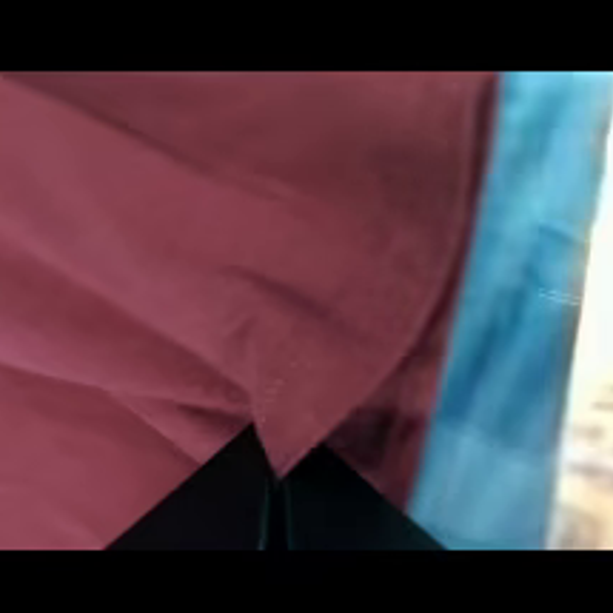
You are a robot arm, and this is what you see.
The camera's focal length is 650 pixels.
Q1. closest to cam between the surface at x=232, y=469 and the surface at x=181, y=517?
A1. The surface at x=181, y=517 is nearer the lens.

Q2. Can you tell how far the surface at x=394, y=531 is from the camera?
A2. 126 millimetres from the camera.

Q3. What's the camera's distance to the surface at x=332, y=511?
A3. It's about 131 millimetres away.

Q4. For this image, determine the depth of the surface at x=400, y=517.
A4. Around 130 millimetres.

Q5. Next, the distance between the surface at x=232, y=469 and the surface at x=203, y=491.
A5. Approximately 13 millimetres.

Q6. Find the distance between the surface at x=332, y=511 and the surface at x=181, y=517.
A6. That's roughly 31 millimetres.

